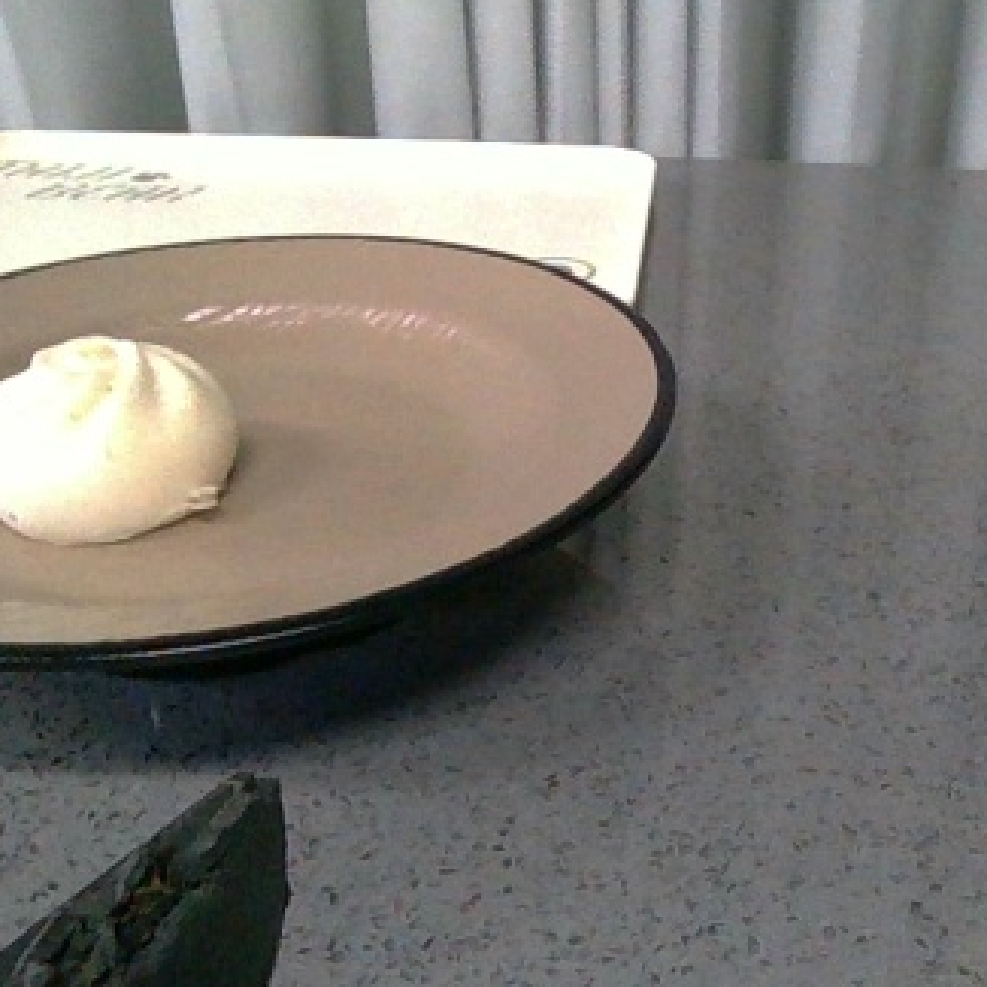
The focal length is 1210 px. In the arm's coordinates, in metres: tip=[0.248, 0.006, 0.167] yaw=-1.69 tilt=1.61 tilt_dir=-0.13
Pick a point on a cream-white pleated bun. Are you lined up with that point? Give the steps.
Cream-white pleated bun: pixel (101, 440)
Where the gripper would land, going straight down: below the image
Error right in the image ~ -0.127 m
Error up in the image ~ 0.164 m
Image right, in the arm's axes = (cos(yaw), sin(yaw)) = (cos(-1.69), sin(-1.69)) = (-0.119, -0.993)
Image up, in the arm's axes = (-sin(yaw), cos(yaw)) = (0.993, -0.119)
Move = error right * image right + error up * image up = -0.127 * (-0.119, -0.993) + 0.164 * (0.993, -0.119) = (0.178, 0.107) m
New position = tip + move = (0.248, 0.006) + (0.178, 0.107) = (0.426, 0.113) m
Distance to move = sqrt(0.178**2 + 0.107**2) = 0.208 m
Lined up (within 0.02 m)? 0.208 >= 0.02, so no
